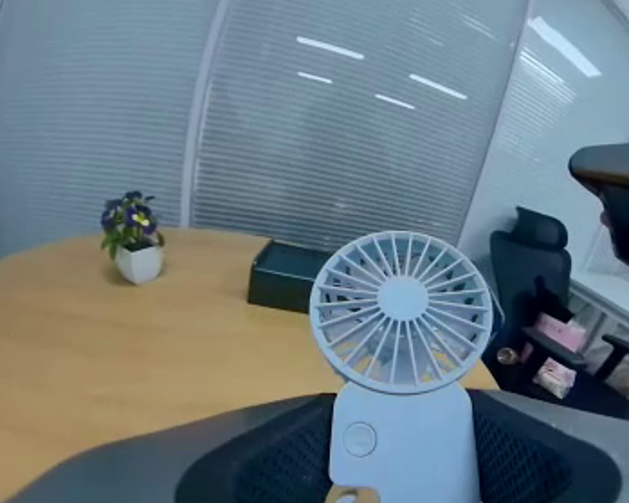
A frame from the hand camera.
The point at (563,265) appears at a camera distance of 95.5 centimeters.
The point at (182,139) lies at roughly 92.8 centimeters from the camera.
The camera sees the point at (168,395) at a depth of 30.7 centimeters.
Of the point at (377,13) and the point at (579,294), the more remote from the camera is the point at (579,294).
